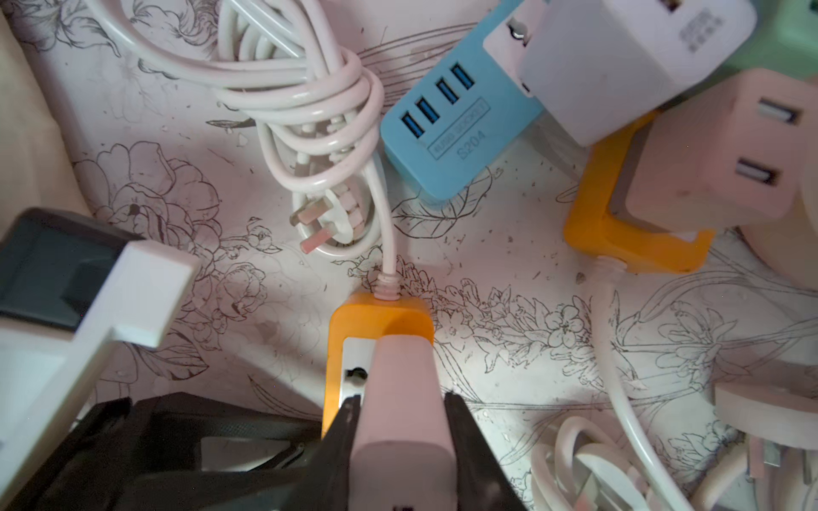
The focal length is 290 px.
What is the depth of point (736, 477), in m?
0.147
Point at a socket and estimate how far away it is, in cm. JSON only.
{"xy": [336, 344], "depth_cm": 12.8}
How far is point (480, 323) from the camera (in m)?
0.162
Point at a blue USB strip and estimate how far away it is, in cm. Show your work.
Position in the image: (450, 127)
Opposite edges: (437, 64), (512, 140)
Size in the image = √((512 − 437)² + (140 − 64)²) = 107 px
Real size ≈ 4.8 cm
Distance = focal length × real size ÷ size in the image = 290 × 4.8 ÷ 107 = 13.0 cm
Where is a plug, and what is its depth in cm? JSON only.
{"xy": [404, 389], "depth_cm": 8.9}
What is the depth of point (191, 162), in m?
0.171
